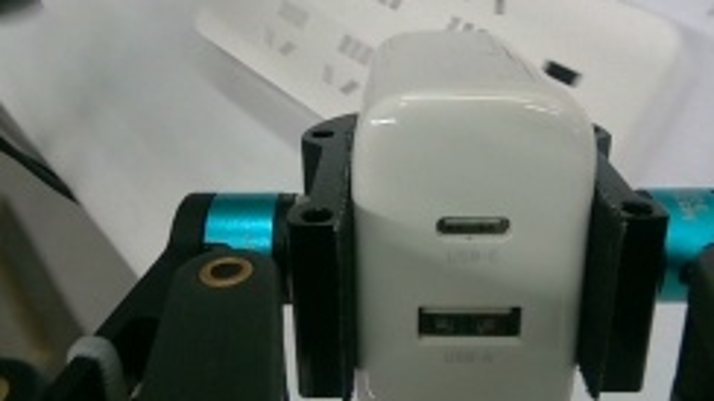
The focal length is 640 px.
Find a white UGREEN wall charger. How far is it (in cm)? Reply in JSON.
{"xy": [475, 150], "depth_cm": 7.9}
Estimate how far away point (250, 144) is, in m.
0.32
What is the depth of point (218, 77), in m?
0.34
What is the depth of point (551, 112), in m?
0.08
